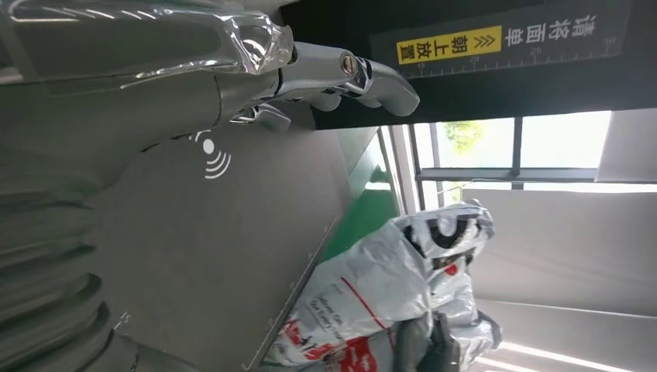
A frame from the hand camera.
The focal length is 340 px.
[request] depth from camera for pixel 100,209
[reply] 203mm
